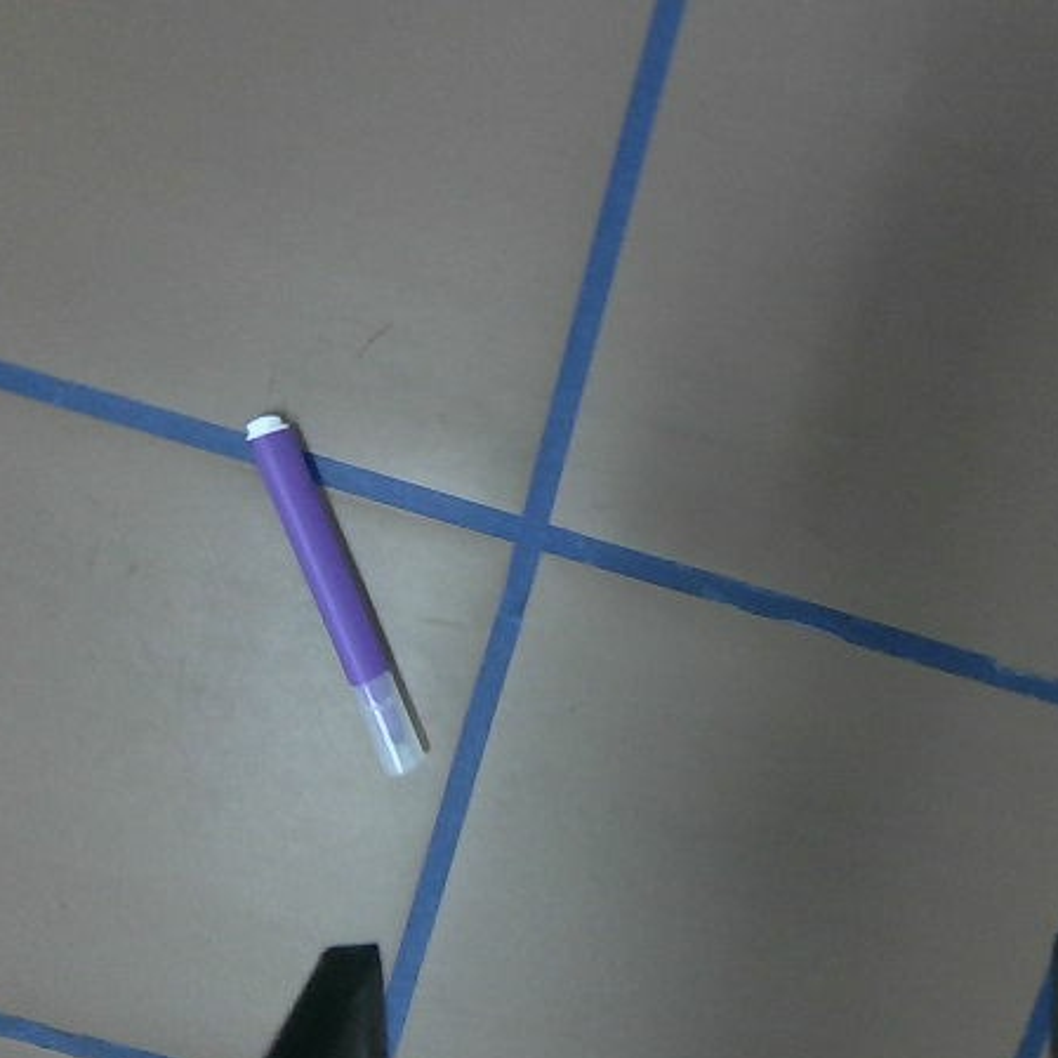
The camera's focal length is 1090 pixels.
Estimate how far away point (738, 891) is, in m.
0.419
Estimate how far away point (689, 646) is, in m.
0.404
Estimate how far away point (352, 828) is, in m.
0.411
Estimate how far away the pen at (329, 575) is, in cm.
38.9
